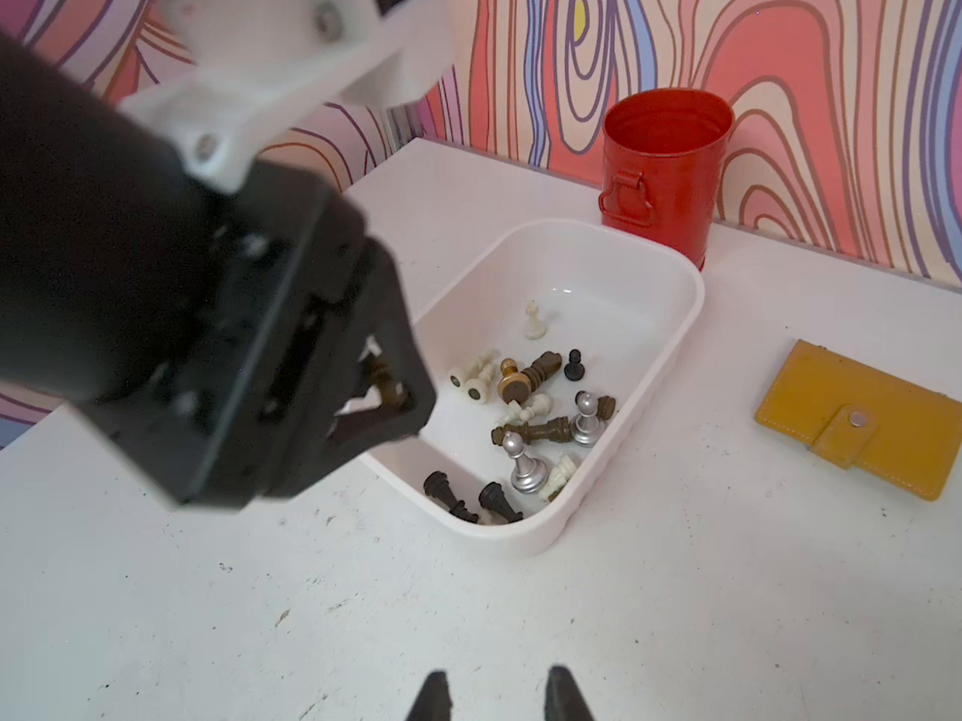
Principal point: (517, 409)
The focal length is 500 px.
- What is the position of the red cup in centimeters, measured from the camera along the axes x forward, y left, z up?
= 41.5, -13.8, 21.6
